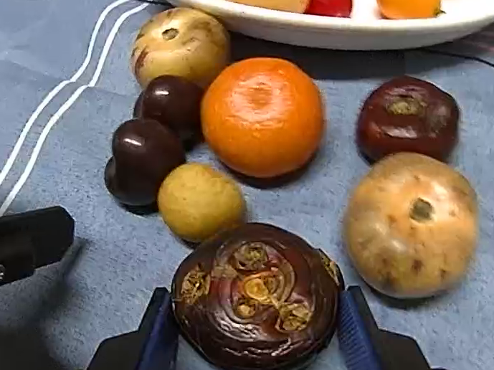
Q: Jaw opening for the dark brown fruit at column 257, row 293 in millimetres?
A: 44 millimetres.
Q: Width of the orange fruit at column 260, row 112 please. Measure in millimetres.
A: 43 millimetres.
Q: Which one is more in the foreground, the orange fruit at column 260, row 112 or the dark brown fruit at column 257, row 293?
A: The dark brown fruit.
